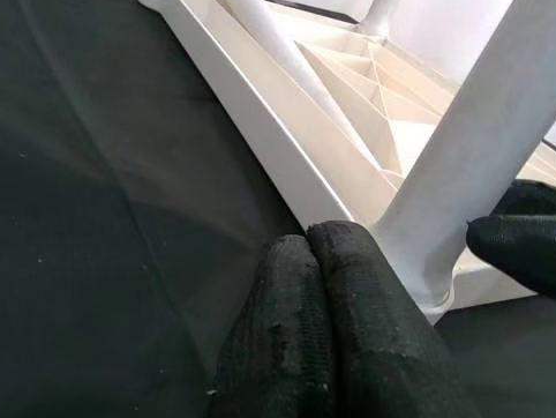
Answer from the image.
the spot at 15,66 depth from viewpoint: 33.8 cm
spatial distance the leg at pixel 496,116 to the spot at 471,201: 3.4 cm
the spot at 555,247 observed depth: 15.3 cm
